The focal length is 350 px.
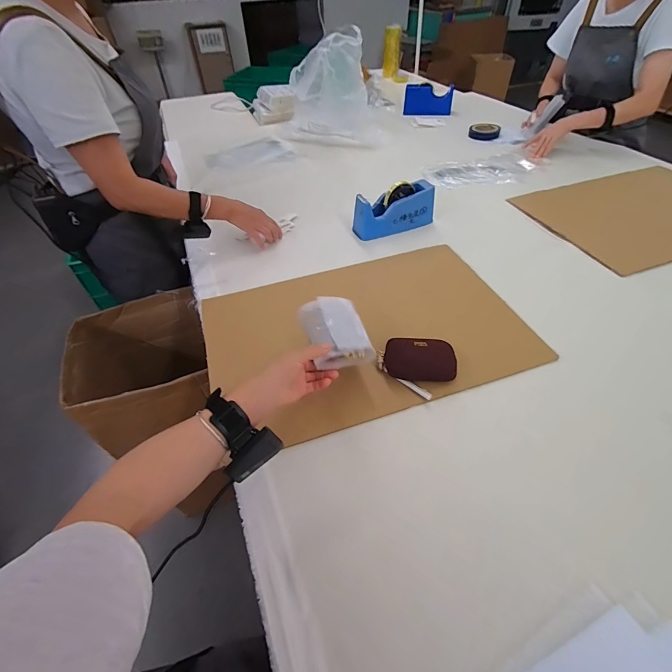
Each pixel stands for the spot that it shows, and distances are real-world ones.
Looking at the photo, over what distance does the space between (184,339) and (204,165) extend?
619 millimetres

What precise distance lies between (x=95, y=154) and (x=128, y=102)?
0.463 ft

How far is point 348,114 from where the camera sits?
1192 mm

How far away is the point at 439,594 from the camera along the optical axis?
38.8 centimetres

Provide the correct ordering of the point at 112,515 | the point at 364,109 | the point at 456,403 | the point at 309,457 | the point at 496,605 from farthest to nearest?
the point at 364,109
the point at 456,403
the point at 309,457
the point at 496,605
the point at 112,515

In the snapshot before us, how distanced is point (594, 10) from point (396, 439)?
143.8 centimetres

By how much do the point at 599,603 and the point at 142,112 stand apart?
1075 mm

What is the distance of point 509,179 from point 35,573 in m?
1.205

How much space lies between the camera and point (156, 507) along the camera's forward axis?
350 mm

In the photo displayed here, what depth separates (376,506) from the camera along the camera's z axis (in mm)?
451

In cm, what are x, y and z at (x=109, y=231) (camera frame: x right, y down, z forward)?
(-53.0, -24.5, 81.9)

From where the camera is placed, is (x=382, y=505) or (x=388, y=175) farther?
(x=388, y=175)

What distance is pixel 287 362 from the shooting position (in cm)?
47.5

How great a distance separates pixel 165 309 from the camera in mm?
937

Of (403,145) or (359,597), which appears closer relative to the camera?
(359,597)

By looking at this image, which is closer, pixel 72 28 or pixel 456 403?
pixel 456 403

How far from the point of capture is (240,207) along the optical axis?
2.661 ft

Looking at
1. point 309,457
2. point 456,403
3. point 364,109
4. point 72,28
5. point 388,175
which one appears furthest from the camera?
point 364,109

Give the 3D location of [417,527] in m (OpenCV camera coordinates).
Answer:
(0.101, 0.237, 0.433)

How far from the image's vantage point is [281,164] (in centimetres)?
117.9

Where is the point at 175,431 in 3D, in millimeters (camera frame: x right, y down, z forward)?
(-180, 107, 393)

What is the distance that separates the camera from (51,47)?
0.581 m

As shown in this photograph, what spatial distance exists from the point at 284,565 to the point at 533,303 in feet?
1.947
